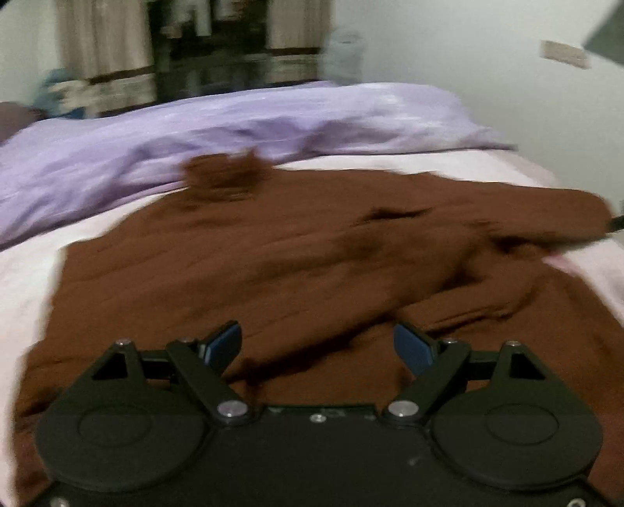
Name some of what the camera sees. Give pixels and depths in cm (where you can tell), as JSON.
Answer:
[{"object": "large brown jacket", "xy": [296, 273], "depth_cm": 20.8}, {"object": "purple duvet", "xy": [194, 136], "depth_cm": 47.8}, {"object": "pink bed sheet", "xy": [35, 265]}]

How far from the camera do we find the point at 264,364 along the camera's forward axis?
0.165m

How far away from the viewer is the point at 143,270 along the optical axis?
24.3cm

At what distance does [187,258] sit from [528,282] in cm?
32.3

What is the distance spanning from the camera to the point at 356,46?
6.354 ft

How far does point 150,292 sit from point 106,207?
1.126 feet

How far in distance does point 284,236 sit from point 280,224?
2.6cm

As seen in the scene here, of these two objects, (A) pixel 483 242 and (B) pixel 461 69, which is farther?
(B) pixel 461 69

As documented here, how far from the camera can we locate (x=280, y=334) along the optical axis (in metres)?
0.175

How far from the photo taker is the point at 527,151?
106.6 cm

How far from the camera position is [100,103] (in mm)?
1444

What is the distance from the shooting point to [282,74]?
206.1 centimetres

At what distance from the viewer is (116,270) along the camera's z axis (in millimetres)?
241

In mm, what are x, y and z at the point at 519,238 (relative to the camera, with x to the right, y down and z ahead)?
(219, -17, 269)

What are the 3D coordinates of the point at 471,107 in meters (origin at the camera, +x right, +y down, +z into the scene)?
(0.814, -0.795, 1.286)

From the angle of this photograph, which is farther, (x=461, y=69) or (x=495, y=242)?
(x=461, y=69)

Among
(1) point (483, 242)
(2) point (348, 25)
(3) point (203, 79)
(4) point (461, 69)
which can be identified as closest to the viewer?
(1) point (483, 242)

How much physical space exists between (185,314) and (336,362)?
10.2cm
